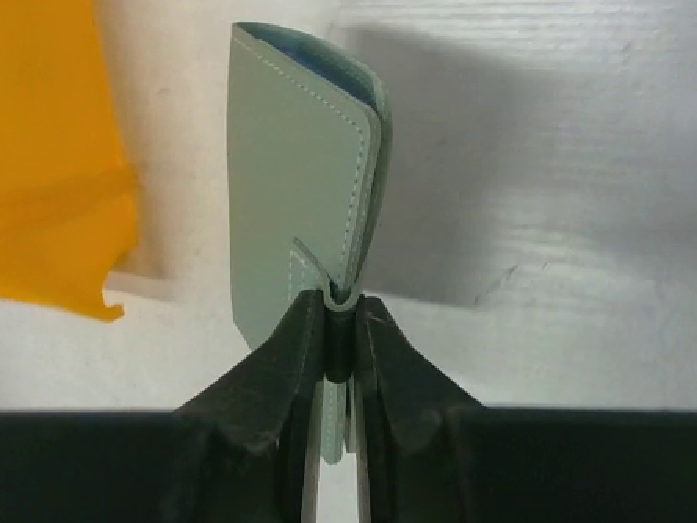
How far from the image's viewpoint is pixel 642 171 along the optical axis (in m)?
0.17

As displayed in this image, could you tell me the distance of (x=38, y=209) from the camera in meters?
0.23

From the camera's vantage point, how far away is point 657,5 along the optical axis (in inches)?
6.08

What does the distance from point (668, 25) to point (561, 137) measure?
3.9 cm

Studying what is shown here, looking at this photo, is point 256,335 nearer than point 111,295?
Yes

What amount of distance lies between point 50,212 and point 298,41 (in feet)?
0.44

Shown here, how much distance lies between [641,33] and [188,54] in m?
0.16

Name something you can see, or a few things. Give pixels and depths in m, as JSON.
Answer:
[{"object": "wallet", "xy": [301, 152], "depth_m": 0.144}]

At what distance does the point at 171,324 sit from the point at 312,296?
17.2cm

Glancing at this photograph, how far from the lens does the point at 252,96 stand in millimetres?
164

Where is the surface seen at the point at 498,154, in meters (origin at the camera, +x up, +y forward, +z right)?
(0.033, 0.188, 0.046)

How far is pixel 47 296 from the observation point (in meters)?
0.24

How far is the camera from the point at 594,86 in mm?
169

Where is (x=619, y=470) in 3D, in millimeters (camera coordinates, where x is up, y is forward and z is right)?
(-11, 32, 14)

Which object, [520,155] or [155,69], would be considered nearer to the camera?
[520,155]

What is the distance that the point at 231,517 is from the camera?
0.154ft

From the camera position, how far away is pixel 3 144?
0.21 metres

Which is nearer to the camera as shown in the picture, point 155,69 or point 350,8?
point 350,8
